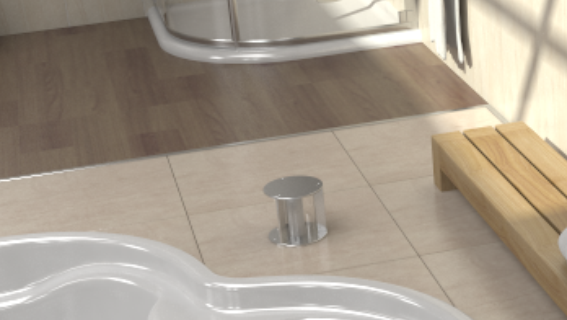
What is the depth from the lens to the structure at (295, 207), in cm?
363.4
